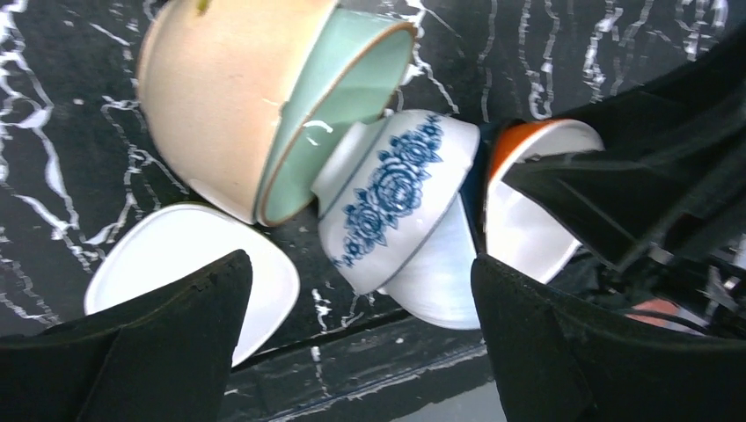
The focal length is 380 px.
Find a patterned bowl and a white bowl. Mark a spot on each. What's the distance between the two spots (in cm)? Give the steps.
Patterned bowl: pixel (387, 184), depth: about 18.1 cm
White bowl: pixel (187, 235), depth: about 21.4 cm
Difference across the image: about 11.4 cm
Depth difference = 21.4 - 18.1 = 3.3 cm
Distance = sqrt(difference across the image^2 + depth difference^2) = sqrt(11.4^2 + 3.3^2) = 11.9 cm
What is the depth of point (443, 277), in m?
0.194
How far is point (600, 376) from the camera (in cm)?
6.8
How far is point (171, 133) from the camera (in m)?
0.161
